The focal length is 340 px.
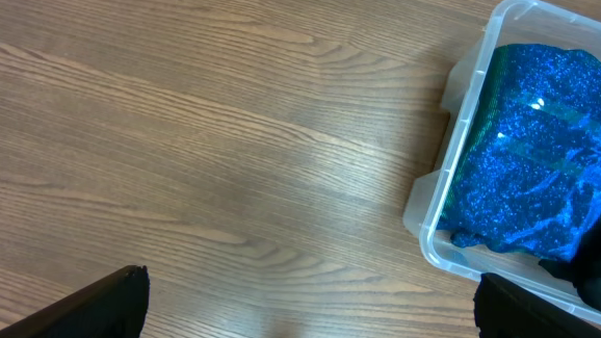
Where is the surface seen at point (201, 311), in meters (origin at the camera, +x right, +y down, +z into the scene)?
(-0.130, 0.188, 0.448)

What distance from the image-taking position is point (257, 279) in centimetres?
44.8

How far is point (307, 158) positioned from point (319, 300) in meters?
0.188

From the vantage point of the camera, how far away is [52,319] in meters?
0.066

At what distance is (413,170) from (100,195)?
42.0 cm

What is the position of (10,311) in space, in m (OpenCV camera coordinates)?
(-0.379, 0.187, 0.452)

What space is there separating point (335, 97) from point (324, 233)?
183 mm

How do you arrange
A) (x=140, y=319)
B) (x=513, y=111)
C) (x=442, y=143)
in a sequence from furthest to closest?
(x=442, y=143)
(x=513, y=111)
(x=140, y=319)

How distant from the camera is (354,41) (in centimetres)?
45.8

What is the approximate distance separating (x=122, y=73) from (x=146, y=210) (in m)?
0.189

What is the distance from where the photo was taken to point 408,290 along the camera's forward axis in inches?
17.46

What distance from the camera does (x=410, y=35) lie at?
45.7cm

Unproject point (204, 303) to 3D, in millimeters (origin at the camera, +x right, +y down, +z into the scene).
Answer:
(-126, 177, 448)

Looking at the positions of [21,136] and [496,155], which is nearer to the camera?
[496,155]

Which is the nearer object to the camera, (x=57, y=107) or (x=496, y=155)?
(x=496, y=155)

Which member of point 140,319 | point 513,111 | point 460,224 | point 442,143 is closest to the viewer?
point 140,319

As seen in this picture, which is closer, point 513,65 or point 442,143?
point 513,65

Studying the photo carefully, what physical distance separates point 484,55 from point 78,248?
535 mm

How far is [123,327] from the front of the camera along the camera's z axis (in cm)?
8.7

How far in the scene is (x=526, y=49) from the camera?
0.318m

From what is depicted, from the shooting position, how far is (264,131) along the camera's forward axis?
17.90 inches

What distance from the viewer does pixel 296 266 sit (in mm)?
447

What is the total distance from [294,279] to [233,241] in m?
0.095
